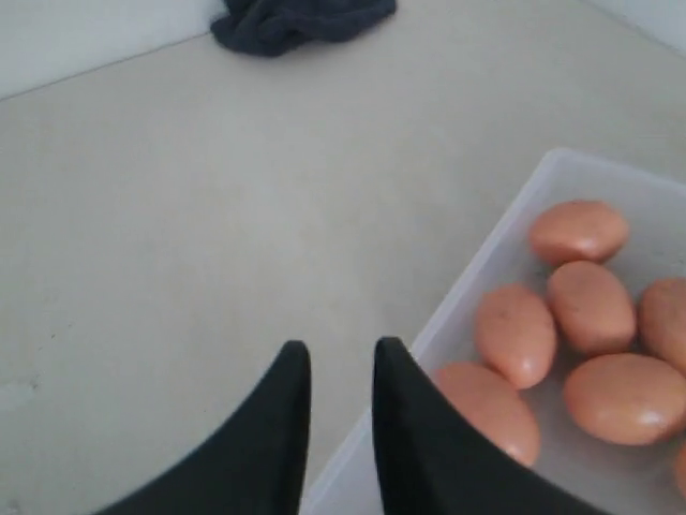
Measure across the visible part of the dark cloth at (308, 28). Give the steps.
True span: about 17.6 cm
Edge pixels: (211, 28), (367, 28)
Span in the image = 367 - 211 = 156 px
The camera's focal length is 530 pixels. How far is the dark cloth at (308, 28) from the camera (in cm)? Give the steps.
Distance = focal length * true span / span in the image = 530 * 17.6 / 156 = 59.8 cm
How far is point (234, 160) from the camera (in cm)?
47.3
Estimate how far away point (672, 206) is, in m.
0.359
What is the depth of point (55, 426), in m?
0.326
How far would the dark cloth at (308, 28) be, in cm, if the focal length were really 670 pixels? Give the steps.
Distance = focal length * true span / span in the image = 670 * 17.6 / 156 = 75.6 cm
